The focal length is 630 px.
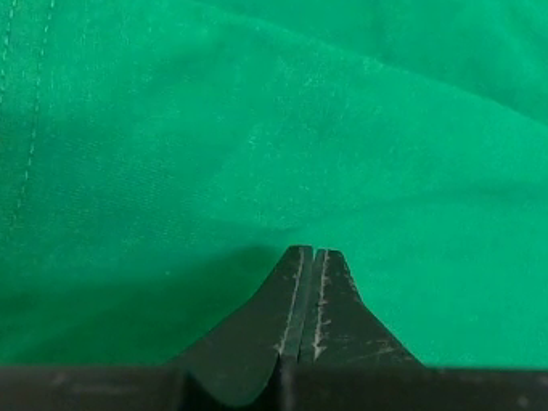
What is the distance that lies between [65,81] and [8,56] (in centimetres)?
1.1

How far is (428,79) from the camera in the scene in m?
0.17

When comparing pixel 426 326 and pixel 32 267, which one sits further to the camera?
pixel 426 326

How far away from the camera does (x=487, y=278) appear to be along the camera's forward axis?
0.678 ft

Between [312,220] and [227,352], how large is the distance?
0.275 ft

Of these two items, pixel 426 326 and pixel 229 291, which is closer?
pixel 229 291

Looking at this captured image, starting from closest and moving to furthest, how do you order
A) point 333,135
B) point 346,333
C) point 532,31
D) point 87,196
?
point 346,333
point 87,196
point 333,135
point 532,31

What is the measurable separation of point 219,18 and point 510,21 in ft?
0.31

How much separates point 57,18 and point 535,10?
5.44 inches

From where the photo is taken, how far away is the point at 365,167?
0.17 meters

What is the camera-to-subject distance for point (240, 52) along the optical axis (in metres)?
0.14

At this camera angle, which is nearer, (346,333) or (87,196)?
(346,333)

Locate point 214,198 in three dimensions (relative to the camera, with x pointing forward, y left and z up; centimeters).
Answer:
(14.9, 1.3, 0.2)

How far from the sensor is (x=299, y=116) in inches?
6.01

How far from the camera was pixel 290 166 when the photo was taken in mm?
156

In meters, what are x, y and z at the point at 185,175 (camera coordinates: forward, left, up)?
(0.144, 0.019, 0.007)

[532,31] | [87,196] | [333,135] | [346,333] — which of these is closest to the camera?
[346,333]

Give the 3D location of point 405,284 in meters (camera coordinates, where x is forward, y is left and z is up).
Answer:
(0.192, -0.041, -0.024)

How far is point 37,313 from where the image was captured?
0.466 feet

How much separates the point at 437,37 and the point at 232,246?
0.265ft

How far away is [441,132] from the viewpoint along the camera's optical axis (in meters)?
0.17

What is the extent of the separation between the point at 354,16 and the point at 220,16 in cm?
3.8

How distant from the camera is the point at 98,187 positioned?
0.14m
